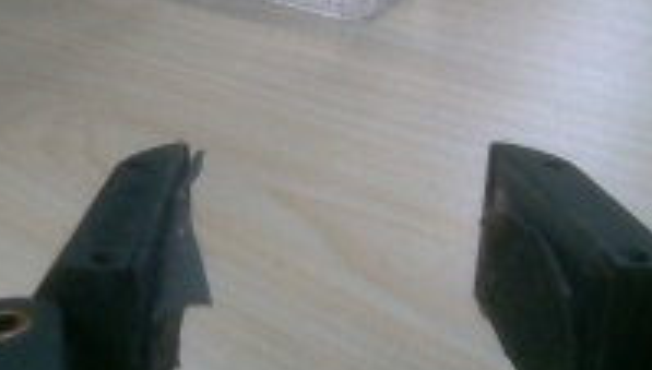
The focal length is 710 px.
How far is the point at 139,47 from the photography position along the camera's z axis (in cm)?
27.3

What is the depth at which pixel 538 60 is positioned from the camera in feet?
0.888

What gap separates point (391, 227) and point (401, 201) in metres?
0.012

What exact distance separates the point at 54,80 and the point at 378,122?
0.119 m

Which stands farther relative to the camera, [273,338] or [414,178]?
[414,178]

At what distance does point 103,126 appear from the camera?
22.9 cm

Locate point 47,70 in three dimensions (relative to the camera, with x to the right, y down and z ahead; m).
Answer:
(-0.104, -0.043, 0.256)

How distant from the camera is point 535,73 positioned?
0.863 feet

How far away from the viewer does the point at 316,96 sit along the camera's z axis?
24.7 cm

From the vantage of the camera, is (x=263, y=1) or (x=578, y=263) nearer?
(x=578, y=263)

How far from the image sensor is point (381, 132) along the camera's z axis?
9.07 inches

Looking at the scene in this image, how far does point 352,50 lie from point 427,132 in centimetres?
5.9

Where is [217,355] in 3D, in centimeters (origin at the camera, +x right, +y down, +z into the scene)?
(-2.4, 3.8, 16.0)

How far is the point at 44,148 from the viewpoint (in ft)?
0.718

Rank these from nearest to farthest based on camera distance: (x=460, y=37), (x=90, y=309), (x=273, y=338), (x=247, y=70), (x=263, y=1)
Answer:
(x=90, y=309) → (x=273, y=338) → (x=247, y=70) → (x=460, y=37) → (x=263, y=1)

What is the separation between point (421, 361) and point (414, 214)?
1.97 inches

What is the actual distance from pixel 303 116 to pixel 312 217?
0.051 meters

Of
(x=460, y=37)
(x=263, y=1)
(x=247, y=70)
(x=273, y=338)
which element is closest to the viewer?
(x=273, y=338)

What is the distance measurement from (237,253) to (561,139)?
0.368 ft

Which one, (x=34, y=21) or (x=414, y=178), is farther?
(x=34, y=21)

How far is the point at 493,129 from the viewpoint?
0.234m

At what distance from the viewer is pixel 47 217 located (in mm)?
193

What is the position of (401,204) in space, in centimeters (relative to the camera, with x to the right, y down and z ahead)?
(2.1, 0.5, 20.3)
